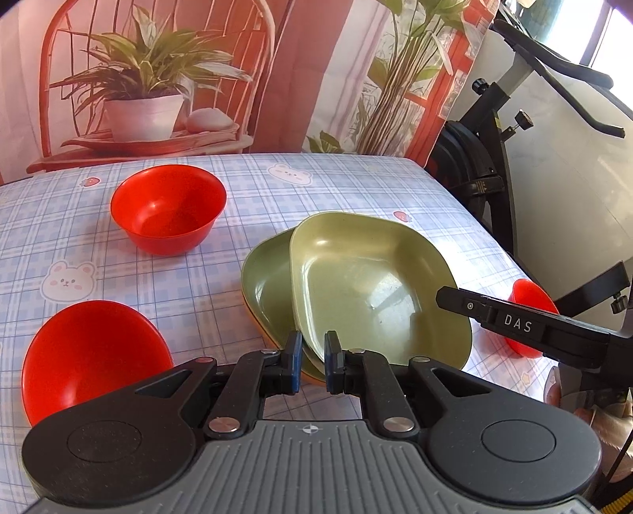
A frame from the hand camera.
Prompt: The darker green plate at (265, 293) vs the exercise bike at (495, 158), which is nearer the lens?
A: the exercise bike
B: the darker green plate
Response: B

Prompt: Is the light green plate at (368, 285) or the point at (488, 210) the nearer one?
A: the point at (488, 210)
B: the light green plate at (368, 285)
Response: B

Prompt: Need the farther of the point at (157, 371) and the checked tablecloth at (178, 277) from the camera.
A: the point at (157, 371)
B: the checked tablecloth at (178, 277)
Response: B

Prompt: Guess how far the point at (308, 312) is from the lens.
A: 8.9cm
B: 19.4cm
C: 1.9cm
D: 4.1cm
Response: B

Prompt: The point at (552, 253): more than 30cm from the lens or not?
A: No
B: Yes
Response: B

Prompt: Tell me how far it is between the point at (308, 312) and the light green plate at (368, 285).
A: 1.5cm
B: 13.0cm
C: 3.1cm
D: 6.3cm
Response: D

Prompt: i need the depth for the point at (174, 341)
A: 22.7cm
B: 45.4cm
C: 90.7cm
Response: A

